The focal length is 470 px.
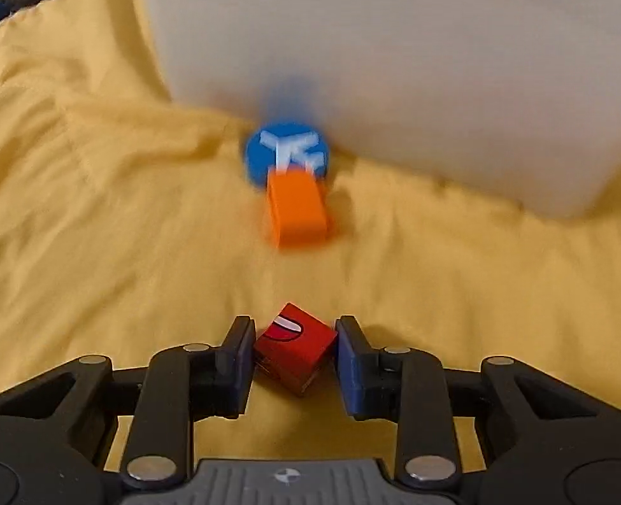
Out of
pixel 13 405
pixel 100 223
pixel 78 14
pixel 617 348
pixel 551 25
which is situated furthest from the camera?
pixel 78 14

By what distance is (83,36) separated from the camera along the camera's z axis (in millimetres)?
270

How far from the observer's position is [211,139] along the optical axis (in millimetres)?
212

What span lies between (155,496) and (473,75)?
0.169 metres

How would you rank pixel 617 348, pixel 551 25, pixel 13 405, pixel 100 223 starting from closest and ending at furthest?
pixel 13 405 → pixel 551 25 → pixel 617 348 → pixel 100 223

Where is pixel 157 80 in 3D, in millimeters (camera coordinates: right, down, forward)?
(-88, -98, 251)

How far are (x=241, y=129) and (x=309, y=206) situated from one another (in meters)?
0.062

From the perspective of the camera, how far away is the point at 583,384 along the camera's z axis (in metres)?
0.149

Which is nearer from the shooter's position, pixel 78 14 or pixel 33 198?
pixel 33 198

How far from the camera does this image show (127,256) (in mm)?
178

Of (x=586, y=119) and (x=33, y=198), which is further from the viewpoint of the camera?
(x=33, y=198)

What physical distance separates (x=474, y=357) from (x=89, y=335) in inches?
5.40

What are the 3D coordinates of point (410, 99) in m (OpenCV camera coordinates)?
(0.041, -0.062, 0.184)

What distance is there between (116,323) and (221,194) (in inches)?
2.85

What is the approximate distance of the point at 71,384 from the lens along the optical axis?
8.0 cm

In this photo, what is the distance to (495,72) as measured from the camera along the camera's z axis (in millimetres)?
158

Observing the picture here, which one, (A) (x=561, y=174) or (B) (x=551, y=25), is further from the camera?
(A) (x=561, y=174)

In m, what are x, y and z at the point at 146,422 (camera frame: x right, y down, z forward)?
(-0.026, 0.027, 0.069)

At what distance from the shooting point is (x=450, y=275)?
0.591ft

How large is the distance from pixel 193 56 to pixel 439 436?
0.649 feet

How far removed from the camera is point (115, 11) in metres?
0.283

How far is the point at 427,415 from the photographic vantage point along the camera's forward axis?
0.244 ft

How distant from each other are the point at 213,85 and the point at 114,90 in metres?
0.065
